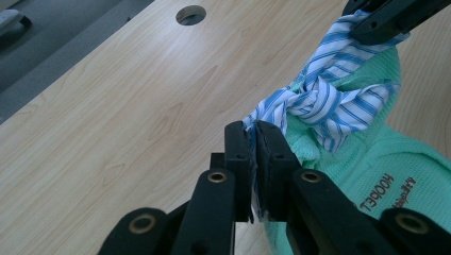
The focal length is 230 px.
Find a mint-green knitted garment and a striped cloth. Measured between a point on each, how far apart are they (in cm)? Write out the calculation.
Mint-green knitted garment: at (388, 172), depth ≈ 21.1 cm
Striped cloth: at (338, 113), depth ≈ 11.3 cm
Offset across the image ≈ 10.6 cm
Depth offset = 21.1 - 11.3 = 9.8 cm
Distance = √(offset across the image² + depth offset²) = √(10.6² + 9.8²) = 14.4 cm
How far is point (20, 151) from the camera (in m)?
0.28
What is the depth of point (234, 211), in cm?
6.2
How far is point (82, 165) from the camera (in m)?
0.27
